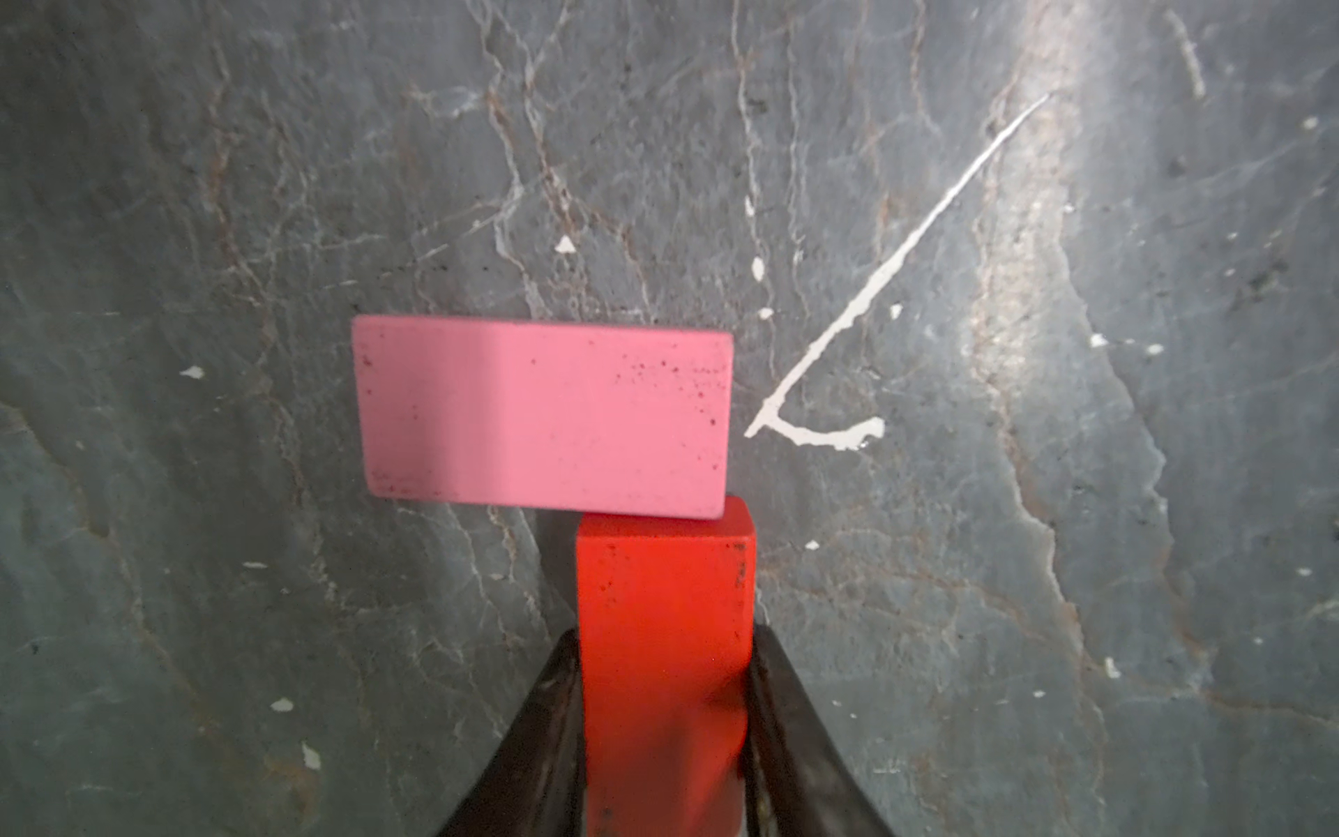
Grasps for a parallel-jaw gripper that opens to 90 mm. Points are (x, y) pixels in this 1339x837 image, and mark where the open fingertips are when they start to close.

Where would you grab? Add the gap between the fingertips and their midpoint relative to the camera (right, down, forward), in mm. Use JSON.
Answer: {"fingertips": [[553, 250], [561, 539]], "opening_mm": 50, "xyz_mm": [-20, 0, 85]}

